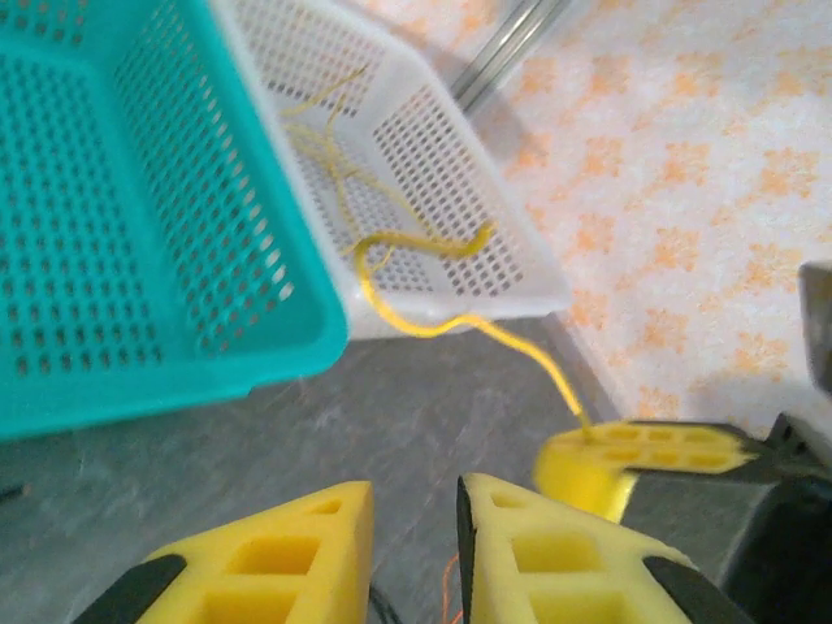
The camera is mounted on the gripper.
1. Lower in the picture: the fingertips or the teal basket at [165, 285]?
the fingertips
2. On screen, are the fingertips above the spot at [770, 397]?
no
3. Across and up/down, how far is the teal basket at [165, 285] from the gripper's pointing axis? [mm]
left: 155 millimeters and down: 49 millimeters
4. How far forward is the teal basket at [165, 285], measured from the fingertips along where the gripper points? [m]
about 0.218 meters
